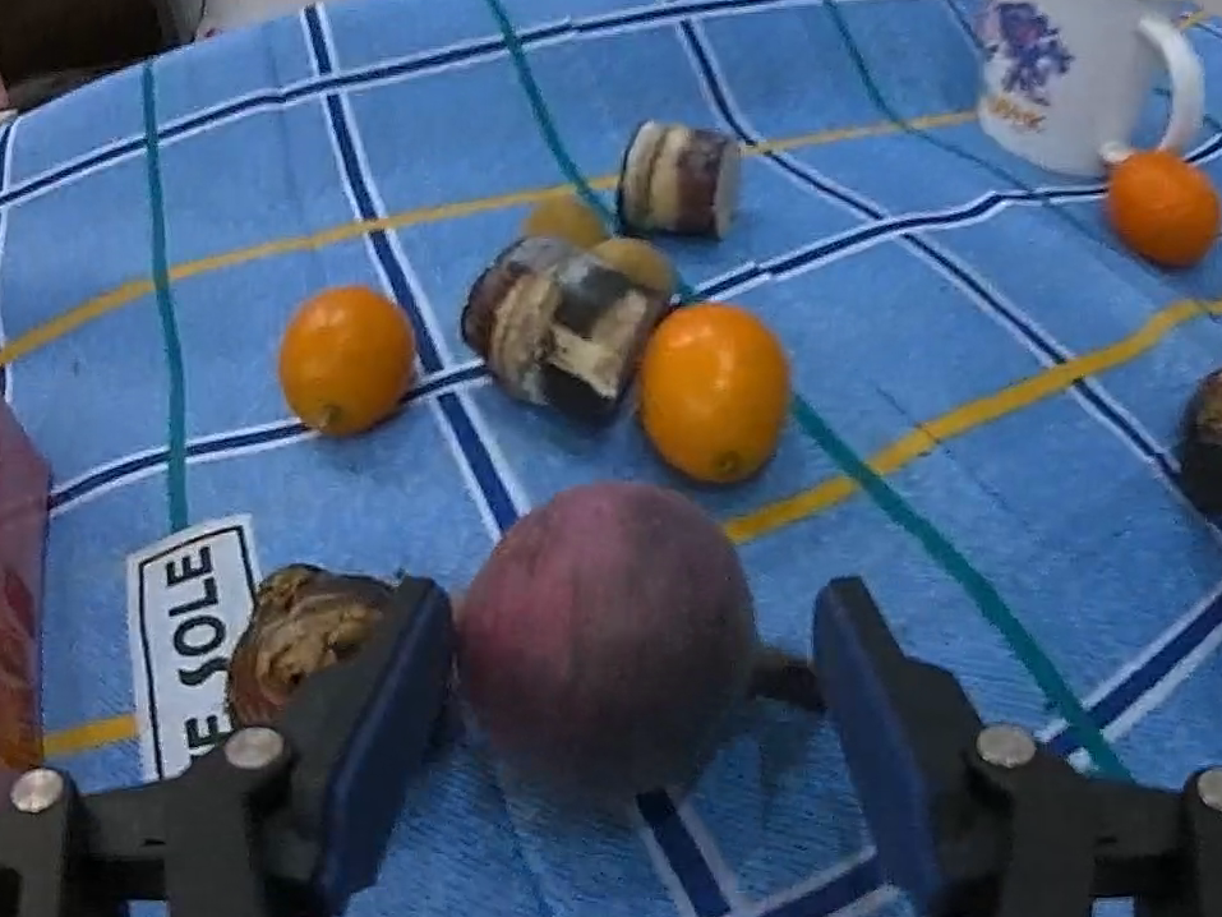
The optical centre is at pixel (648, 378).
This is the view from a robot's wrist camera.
- How many cm is the white mug from the camera along each axis? The axes are x right, y down, z forward; give signed x, y, z.
= (17.2, -14.2, 24.4)
